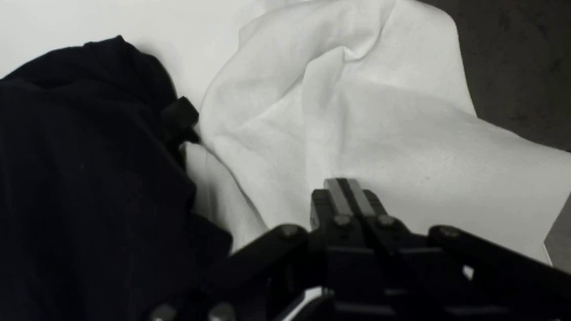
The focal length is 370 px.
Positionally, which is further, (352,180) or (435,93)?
(435,93)

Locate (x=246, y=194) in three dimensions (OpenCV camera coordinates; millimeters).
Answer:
(-24, 20, 224)

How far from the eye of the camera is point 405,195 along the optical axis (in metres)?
0.188

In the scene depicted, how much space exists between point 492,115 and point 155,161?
3.245 ft

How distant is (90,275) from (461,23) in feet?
3.434

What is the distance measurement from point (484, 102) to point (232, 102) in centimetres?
93.4

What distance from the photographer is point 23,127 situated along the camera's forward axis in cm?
21.8

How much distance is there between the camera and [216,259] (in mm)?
204

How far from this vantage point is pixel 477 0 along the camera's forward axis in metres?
0.974

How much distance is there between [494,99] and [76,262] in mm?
1033

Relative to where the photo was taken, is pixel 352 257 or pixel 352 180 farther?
pixel 352 180

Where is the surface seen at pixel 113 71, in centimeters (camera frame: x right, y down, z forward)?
(-11.8, -6.1, 25.1)

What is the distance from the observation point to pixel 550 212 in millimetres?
187

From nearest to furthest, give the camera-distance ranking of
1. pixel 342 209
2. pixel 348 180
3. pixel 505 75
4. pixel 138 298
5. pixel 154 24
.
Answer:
pixel 342 209, pixel 348 180, pixel 138 298, pixel 154 24, pixel 505 75

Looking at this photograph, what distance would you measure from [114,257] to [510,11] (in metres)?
1.095

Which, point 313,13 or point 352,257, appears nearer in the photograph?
point 352,257

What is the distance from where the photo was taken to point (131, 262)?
0.664 ft

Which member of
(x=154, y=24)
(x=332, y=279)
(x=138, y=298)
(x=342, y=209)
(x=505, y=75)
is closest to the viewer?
(x=332, y=279)

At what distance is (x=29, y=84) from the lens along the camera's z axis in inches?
8.99

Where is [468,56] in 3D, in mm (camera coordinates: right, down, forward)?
(473, -270, 982)

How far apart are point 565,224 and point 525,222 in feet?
3.325

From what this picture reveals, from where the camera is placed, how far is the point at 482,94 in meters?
0.981

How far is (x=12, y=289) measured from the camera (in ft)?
0.680
